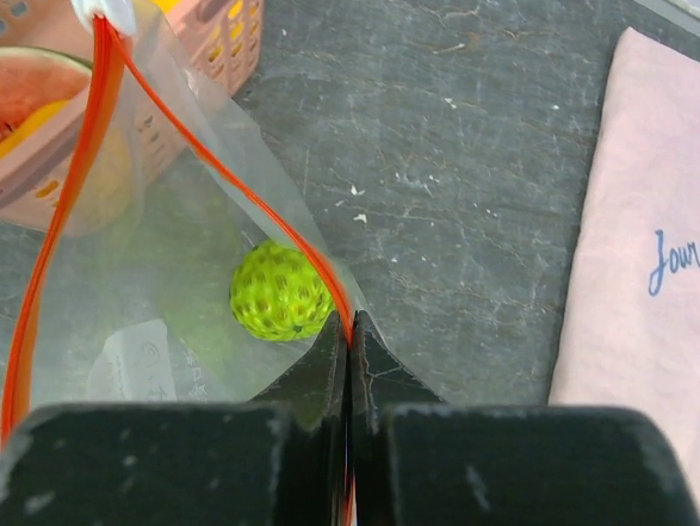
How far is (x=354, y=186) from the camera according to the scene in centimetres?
40.6

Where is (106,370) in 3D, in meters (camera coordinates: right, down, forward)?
(-0.182, 0.081, 0.348)

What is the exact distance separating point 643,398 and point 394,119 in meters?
0.32

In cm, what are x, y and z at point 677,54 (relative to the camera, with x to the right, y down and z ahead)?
(32.0, -20.4, 44.6)

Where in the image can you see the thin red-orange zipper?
(56, 234)

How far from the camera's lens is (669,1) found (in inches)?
19.30

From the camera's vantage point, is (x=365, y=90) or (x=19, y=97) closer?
(x=19, y=97)

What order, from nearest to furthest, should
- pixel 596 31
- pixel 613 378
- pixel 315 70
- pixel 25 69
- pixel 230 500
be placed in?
1. pixel 230 500
2. pixel 25 69
3. pixel 613 378
4. pixel 315 70
5. pixel 596 31

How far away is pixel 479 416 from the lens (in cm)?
3.4

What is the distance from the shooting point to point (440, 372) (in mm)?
392

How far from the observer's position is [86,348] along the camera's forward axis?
0.35m

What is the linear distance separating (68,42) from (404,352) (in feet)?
1.24

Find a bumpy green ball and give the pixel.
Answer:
(280, 291)

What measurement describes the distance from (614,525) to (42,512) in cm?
3.7

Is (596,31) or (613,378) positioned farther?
(596,31)

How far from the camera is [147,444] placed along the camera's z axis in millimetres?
33

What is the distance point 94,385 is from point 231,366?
0.10 m

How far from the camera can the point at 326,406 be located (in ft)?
0.25

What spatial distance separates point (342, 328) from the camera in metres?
0.13
